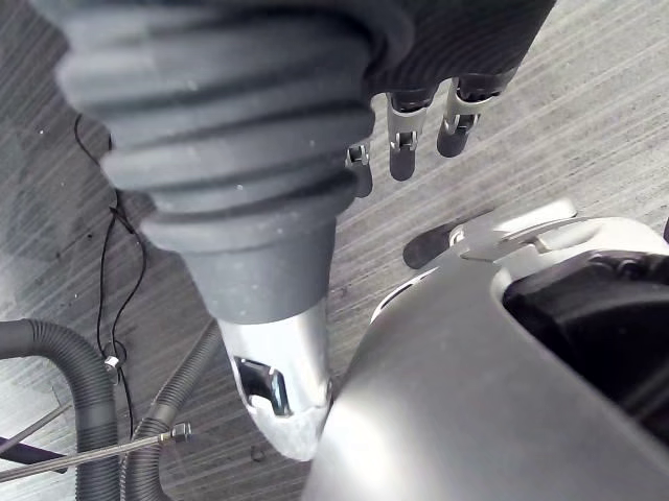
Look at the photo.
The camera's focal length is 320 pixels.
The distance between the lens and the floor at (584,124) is 54.4 cm.
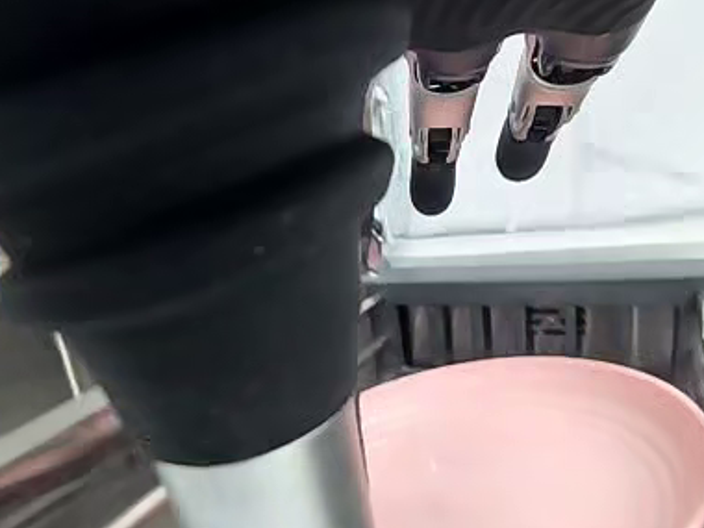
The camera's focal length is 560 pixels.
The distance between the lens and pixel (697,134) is 41.9 cm.
